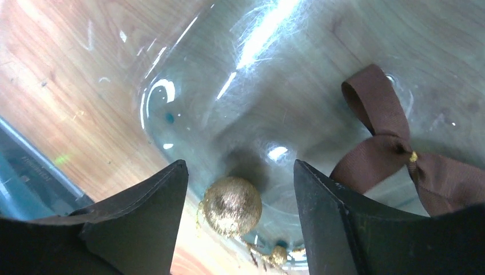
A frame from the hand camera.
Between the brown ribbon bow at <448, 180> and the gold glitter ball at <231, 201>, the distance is 11 cm.
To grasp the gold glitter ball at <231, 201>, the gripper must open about 4 cm.
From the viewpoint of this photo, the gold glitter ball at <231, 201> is 15 cm away.
